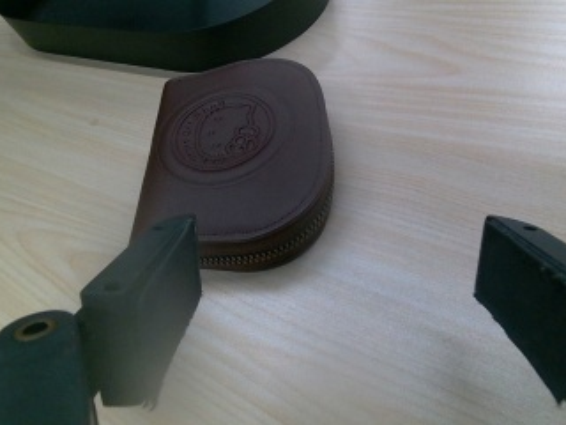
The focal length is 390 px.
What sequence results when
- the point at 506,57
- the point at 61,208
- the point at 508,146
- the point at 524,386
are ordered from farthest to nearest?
the point at 61,208
the point at 506,57
the point at 508,146
the point at 524,386

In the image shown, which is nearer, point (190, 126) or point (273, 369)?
point (273, 369)

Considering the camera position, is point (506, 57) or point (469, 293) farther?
point (506, 57)

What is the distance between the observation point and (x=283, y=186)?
0.504 ft

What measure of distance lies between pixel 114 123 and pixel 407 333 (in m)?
0.212

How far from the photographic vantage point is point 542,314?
7.3 centimetres

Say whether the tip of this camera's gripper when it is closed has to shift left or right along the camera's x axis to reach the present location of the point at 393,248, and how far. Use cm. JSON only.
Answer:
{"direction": "right", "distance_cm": 3.1}

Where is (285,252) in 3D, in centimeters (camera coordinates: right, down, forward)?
(0.1, 1.6, 15.6)

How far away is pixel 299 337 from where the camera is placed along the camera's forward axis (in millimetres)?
146

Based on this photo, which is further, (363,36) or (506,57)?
(363,36)

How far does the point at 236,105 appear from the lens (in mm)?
184

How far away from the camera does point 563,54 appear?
0.187 m

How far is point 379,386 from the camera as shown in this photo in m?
0.130

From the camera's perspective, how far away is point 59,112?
26.9 cm

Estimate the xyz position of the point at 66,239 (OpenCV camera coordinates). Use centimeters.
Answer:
(-11.1, 1.4, 20.3)

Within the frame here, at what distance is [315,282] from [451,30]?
169mm

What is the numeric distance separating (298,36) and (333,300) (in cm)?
17.8

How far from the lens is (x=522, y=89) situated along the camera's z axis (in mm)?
182

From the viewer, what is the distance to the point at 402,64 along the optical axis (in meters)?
0.212

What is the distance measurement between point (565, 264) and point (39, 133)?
293 mm

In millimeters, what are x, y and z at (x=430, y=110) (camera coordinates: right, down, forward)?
(74, -51, 189)

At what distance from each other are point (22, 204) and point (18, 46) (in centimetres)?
19.3

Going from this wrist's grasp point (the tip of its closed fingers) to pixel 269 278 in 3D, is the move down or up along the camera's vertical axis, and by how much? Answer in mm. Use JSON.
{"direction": "down", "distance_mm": 22}

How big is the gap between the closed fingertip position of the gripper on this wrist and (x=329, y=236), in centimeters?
5.5

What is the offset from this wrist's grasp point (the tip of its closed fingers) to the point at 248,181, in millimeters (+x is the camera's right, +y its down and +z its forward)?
(-29, -19, 47)

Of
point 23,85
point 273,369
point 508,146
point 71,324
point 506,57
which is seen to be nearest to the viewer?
point 71,324

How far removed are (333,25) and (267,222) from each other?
163 millimetres
